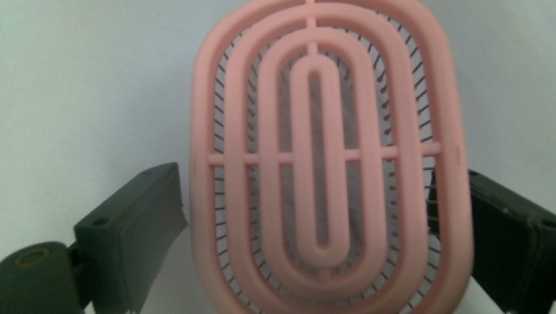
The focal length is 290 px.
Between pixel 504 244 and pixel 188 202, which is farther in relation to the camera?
pixel 188 202

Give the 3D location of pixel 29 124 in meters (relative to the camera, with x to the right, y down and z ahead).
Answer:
(-0.105, -0.013, 0.119)

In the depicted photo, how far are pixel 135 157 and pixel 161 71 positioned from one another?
0.124 ft

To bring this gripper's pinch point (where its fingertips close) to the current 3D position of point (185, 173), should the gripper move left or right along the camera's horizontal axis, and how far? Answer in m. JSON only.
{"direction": "left", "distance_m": 0.046}

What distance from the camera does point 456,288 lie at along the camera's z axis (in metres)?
0.06

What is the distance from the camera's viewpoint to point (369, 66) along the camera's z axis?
0.08 m

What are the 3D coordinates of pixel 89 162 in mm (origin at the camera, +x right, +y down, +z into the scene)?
(-77, 3, 116)

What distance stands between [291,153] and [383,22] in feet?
0.14

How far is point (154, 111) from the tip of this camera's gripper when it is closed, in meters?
0.07

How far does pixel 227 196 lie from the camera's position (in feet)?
0.26

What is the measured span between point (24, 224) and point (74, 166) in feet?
0.10

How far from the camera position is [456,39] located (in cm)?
11.4

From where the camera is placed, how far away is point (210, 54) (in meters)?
0.08

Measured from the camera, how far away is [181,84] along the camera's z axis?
11.8 centimetres

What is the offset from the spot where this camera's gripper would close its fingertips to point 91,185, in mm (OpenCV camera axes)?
(-85, 5, 3)

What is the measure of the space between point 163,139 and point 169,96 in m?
0.02

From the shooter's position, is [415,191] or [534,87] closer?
[415,191]

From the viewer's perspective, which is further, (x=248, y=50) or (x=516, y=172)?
(x=516, y=172)

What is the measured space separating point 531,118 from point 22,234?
20.6 cm

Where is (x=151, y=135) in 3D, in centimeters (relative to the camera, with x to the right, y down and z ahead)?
(-5.2, -0.9, 11.6)

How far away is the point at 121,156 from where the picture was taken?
0.381ft

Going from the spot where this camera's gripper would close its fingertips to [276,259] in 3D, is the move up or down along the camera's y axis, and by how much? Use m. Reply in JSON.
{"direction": "down", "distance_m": 0.022}

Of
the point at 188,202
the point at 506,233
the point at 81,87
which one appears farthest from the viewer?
the point at 81,87

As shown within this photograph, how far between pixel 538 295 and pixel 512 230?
1.3 centimetres

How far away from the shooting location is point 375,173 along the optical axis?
7.0cm

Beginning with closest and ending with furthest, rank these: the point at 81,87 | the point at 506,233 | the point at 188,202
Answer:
1. the point at 506,233
2. the point at 188,202
3. the point at 81,87

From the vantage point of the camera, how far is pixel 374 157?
0.07 metres
